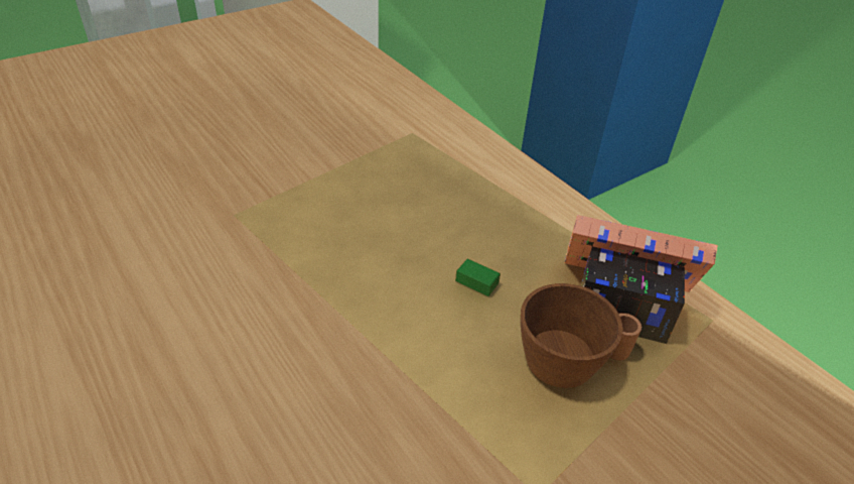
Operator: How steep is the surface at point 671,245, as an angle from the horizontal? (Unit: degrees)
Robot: 28
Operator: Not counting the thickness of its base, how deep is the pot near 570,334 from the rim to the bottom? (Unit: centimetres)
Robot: 6.1
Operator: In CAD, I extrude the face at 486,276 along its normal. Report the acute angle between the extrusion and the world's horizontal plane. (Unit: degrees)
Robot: 89
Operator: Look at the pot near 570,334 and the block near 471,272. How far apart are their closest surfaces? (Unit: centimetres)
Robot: 7.4
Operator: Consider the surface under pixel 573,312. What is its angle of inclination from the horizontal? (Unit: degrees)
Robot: 77
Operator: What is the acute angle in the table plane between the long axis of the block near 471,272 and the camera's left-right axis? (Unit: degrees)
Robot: 32
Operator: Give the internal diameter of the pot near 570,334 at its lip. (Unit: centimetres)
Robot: 10.1
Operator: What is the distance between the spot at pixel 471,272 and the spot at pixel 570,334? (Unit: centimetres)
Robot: 14.2
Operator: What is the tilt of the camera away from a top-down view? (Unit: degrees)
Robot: 48
